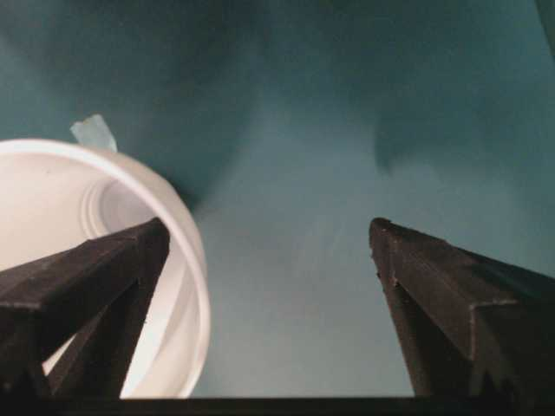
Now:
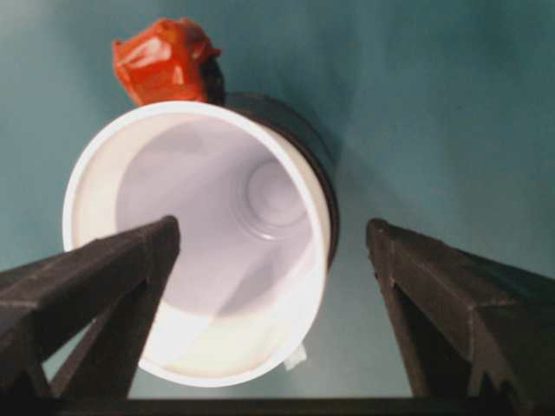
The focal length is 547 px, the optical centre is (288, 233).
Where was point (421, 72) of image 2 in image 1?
out of view
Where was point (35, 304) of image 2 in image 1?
on the gripper
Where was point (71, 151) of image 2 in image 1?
out of view
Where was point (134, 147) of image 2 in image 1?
out of view
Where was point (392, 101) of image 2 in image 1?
out of view
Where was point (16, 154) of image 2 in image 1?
out of view
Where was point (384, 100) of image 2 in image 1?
out of view
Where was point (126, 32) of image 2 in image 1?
out of view
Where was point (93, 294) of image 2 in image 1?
on the gripper
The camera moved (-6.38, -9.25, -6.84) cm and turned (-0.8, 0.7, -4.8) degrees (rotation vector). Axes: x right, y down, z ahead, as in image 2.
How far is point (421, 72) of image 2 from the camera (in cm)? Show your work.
Match in image 1: out of view, so can't triangulate
Depth ≈ 20.3 cm
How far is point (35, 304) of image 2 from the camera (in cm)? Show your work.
Match in image 1: it moves with the camera, so can't triangulate
Depth ≈ 6.6 cm
